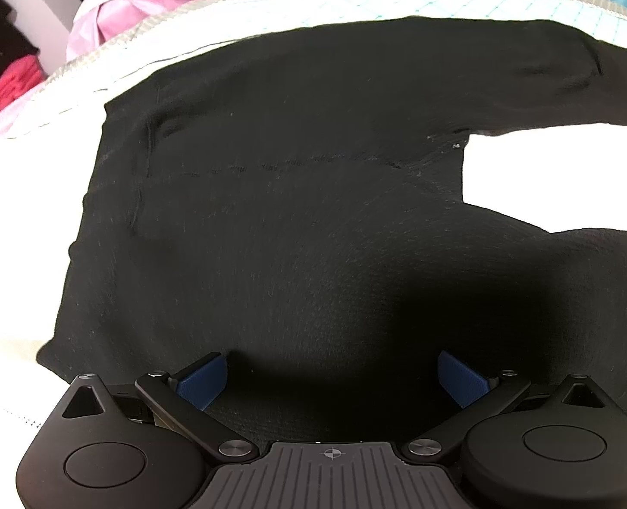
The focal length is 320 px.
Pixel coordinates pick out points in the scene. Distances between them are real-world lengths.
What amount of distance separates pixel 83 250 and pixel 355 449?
0.213 m

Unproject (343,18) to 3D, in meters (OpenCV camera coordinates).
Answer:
(0.022, -0.200, 0.217)

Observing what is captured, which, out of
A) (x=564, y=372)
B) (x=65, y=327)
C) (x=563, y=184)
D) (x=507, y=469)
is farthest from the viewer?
(x=65, y=327)

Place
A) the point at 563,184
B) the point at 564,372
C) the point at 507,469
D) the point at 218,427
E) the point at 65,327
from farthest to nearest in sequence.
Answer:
the point at 65,327 > the point at 563,184 > the point at 564,372 > the point at 218,427 > the point at 507,469

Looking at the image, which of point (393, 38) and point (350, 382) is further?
point (393, 38)

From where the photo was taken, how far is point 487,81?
169 millimetres

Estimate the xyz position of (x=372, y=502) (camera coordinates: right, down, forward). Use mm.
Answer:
(10, 44, 44)

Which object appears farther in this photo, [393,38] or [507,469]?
[393,38]

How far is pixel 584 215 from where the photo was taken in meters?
0.131

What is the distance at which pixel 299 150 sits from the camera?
174 millimetres

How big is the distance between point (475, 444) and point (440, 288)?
0.293 ft

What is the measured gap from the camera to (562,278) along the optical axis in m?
0.122

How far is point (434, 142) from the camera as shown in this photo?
0.163 m

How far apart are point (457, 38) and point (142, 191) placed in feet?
0.817

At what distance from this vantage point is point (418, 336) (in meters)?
0.135

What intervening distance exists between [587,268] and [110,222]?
0.281 meters

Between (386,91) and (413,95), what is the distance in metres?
0.017

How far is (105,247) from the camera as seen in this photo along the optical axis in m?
0.176

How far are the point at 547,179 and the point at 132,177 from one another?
0.257 meters

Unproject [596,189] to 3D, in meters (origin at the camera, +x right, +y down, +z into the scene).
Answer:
(0.166, -0.043, 0.133)

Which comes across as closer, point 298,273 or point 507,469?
point 507,469

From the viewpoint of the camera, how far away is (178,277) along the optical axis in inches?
6.31

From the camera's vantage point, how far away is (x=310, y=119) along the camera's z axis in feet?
0.588
